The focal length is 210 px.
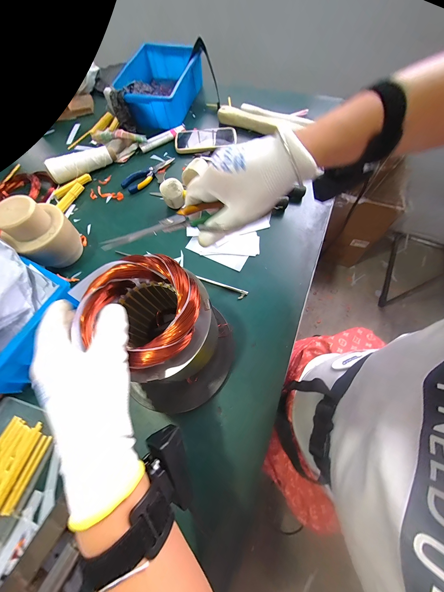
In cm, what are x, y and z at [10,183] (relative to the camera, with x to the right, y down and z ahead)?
(-55.1, -29.2, 54.8)

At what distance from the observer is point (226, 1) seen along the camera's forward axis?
59.1 cm

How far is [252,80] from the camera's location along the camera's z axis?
727mm

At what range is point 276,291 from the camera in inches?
16.44

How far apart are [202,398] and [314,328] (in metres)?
0.971

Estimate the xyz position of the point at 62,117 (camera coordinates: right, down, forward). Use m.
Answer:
(-0.506, -0.567, 0.669)

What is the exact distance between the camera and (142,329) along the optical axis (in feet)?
1.118

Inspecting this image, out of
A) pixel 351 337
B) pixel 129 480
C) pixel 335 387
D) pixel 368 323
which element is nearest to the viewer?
pixel 129 480

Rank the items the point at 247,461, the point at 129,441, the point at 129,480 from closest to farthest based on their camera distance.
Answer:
the point at 129,480
the point at 129,441
the point at 247,461

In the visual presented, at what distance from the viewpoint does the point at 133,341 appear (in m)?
0.325

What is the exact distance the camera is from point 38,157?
0.629 metres

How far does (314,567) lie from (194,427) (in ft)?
3.369

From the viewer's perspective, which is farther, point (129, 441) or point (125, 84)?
point (125, 84)

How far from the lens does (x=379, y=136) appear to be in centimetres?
19.1

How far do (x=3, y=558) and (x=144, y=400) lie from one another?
256 millimetres

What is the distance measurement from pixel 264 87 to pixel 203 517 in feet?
3.695

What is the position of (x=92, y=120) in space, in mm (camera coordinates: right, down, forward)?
(-422, -573, 687)

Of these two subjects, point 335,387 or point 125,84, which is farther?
point 125,84

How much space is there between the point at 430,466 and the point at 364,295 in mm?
1308

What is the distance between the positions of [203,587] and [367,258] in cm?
160.3

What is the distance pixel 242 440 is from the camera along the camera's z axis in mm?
328

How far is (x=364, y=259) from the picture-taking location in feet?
4.462

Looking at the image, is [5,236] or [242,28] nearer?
[5,236]
